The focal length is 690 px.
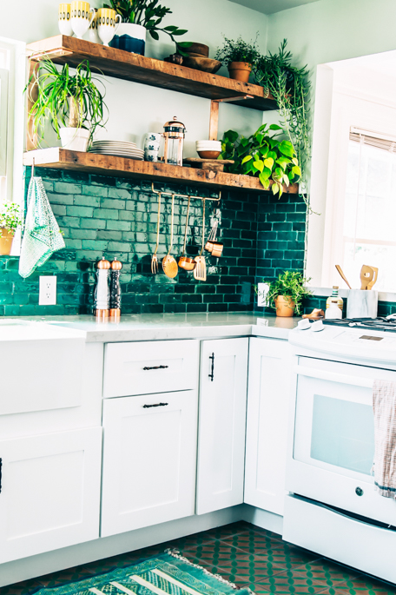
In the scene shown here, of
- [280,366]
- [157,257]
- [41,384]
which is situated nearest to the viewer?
[41,384]

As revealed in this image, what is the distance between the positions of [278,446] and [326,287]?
99 centimetres

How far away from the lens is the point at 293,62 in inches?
150

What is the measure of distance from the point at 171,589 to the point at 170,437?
1.95 ft

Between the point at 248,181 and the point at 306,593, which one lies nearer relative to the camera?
the point at 306,593

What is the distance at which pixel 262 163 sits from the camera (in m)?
3.64

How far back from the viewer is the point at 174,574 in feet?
8.54

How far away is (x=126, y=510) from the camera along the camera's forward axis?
8.85 ft

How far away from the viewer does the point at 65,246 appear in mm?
3188

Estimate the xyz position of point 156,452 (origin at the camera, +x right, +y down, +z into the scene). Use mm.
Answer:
(-165, 621, 2776)

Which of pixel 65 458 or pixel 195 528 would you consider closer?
pixel 65 458

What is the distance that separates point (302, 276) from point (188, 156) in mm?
878

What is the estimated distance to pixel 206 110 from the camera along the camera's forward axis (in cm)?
374

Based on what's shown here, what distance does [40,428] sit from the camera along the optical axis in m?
2.45

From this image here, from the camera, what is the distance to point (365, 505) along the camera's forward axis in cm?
257

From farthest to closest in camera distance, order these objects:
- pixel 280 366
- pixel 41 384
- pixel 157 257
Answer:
pixel 157 257, pixel 280 366, pixel 41 384

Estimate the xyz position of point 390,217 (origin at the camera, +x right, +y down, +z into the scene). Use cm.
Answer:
(147, -61, 524)

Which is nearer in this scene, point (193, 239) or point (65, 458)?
point (65, 458)

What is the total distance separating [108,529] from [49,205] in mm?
1378

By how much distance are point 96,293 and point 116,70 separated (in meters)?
1.01

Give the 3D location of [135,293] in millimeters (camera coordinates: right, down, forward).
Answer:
(-313, -21, 3477)

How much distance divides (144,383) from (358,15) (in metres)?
2.16

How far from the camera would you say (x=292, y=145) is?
12.0ft
